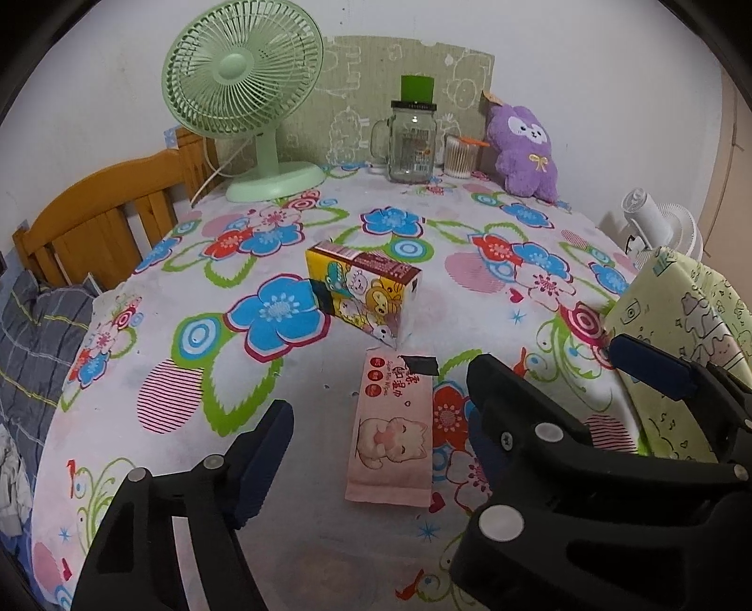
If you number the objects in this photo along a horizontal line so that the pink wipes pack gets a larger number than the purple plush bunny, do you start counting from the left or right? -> right
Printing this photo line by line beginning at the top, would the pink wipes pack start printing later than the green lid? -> yes
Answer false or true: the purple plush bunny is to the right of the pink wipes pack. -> true
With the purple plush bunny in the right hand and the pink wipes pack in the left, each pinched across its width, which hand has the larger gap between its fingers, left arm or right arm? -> right arm
